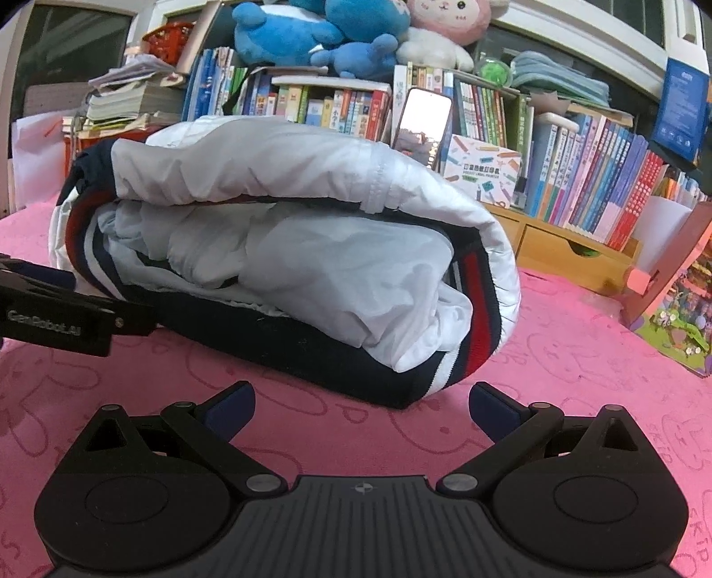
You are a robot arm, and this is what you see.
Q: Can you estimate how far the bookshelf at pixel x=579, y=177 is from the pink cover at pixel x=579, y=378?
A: 37 centimetres.
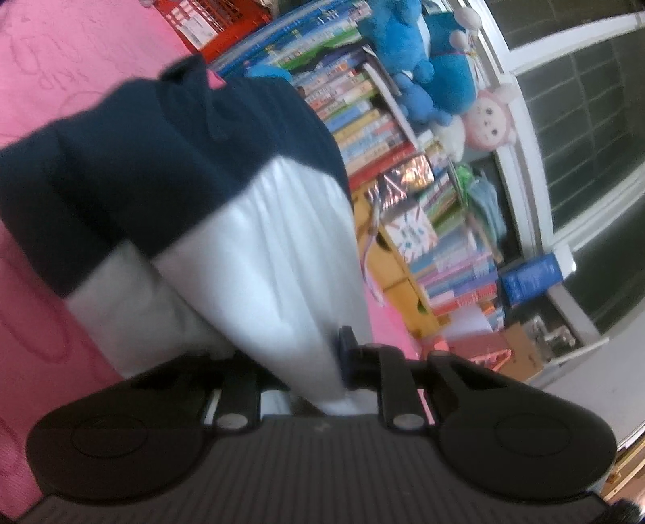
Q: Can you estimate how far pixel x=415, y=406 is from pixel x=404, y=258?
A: 62 centimetres.
